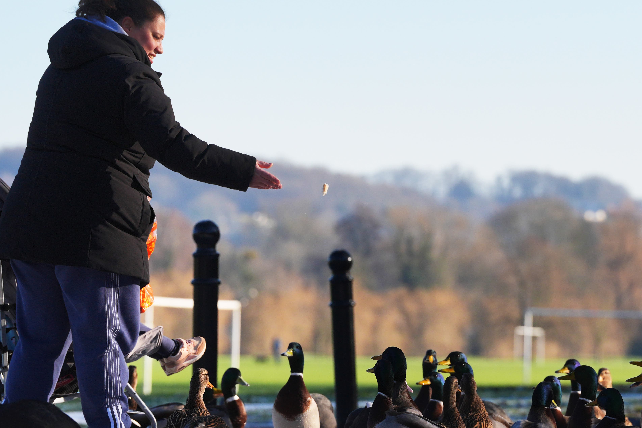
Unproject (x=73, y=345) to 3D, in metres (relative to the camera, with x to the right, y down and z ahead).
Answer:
(-0.94, 0.50, 7.84)

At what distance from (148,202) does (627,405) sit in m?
21.8

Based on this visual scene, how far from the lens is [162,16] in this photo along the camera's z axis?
8.68 meters

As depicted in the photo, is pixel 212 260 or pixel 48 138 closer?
pixel 48 138

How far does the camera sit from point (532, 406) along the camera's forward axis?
446 inches

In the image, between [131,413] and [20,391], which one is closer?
[20,391]

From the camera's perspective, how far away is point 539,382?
11037 mm

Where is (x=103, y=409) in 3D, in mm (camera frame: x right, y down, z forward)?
(-845, 756, 7965)

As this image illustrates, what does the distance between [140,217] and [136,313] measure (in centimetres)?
42

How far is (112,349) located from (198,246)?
7.40 meters

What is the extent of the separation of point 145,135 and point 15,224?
60cm

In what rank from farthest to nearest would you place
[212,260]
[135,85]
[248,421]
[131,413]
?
1. [248,421]
2. [212,260]
3. [131,413]
4. [135,85]

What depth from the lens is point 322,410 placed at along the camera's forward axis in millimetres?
12518

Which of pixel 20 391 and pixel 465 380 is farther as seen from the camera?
pixel 465 380

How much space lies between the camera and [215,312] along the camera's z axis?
589 inches

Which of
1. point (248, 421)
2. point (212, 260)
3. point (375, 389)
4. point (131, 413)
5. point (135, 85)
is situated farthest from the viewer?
point (375, 389)

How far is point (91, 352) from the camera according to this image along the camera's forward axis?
7.82m

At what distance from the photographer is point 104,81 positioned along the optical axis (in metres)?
7.73

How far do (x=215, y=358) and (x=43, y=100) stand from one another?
689cm

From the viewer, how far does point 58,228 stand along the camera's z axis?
758 cm

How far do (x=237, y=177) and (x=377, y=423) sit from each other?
2.56 meters

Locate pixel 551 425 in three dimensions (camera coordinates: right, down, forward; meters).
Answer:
(1.20, 1.10, 10.64)

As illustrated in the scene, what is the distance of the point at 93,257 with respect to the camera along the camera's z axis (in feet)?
24.8
